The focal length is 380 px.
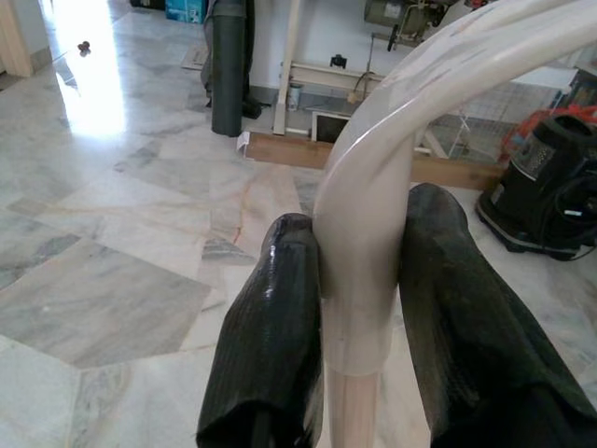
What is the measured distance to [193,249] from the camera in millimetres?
1076

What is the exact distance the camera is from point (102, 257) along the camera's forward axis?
1.00 metres

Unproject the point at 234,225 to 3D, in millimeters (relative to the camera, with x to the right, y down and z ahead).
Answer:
(-204, 27, 1184)

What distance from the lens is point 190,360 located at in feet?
2.69

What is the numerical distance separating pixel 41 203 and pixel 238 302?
129.9 centimetres

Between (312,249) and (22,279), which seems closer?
(312,249)

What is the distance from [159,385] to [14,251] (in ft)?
1.81

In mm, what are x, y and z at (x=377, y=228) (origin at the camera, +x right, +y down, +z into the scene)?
(16, 2, 78)

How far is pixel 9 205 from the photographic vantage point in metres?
1.09

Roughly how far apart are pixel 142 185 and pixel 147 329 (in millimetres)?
577

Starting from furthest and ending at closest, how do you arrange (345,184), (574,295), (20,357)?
(574,295) > (20,357) > (345,184)

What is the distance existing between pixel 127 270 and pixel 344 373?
0.98 m

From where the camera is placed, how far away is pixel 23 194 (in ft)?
3.74

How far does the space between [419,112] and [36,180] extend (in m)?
1.43

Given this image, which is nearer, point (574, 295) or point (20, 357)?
point (20, 357)

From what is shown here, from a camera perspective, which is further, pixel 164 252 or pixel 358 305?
pixel 164 252

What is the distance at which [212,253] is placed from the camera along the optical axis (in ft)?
3.52

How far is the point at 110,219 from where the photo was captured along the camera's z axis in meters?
1.12

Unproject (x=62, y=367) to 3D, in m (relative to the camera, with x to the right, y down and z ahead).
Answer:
(-0.485, 0.309, 0.768)

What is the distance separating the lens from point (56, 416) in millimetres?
697

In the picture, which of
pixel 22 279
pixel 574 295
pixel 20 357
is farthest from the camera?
pixel 574 295

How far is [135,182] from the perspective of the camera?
127.6 centimetres

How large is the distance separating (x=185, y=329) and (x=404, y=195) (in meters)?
0.89
